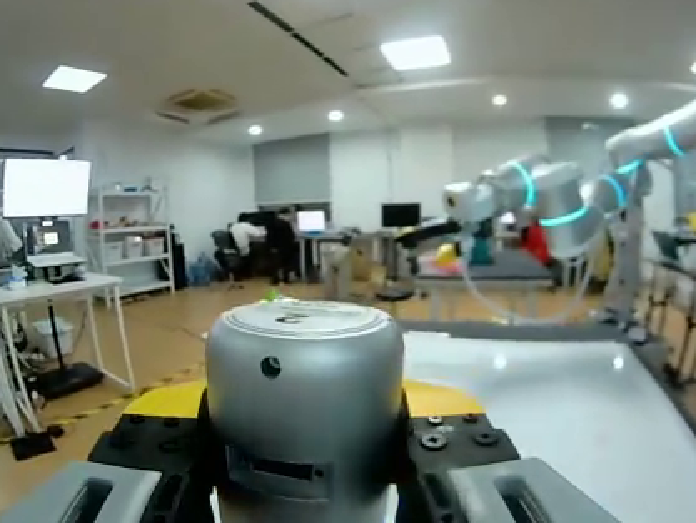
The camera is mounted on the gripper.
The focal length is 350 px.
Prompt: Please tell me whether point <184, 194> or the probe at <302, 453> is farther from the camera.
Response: point <184, 194>

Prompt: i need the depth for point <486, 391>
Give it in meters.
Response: 0.53 metres

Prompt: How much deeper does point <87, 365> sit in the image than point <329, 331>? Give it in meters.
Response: 1.87 metres

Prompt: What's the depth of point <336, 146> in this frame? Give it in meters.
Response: 5.23 metres

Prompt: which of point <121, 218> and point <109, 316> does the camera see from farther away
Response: point <121, 218>

